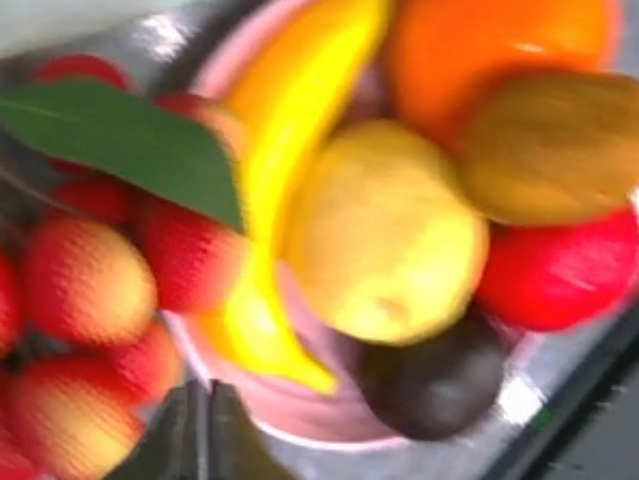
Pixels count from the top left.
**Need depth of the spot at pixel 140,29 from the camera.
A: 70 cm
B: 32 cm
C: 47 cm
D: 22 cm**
B

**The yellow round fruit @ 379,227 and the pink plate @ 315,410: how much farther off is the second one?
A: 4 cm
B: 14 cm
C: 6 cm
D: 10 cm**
C

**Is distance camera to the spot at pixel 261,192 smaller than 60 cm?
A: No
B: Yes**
B

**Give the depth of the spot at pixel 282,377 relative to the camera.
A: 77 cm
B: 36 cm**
B

